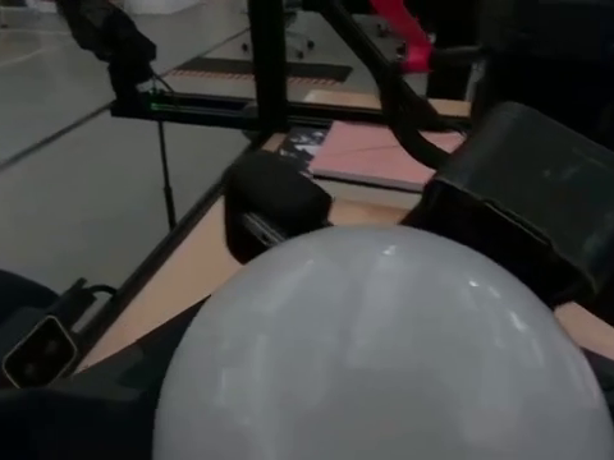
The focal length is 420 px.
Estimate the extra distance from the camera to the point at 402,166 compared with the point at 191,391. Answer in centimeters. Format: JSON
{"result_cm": 39.9}
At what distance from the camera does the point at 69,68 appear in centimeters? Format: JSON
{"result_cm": 321.5}
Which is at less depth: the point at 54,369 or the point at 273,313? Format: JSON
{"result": "point at 273,313"}
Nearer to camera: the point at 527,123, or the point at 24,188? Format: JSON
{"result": "point at 527,123"}
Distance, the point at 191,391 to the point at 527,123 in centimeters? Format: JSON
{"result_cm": 10.6}
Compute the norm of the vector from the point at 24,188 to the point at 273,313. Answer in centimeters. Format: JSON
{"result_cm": 219.0}
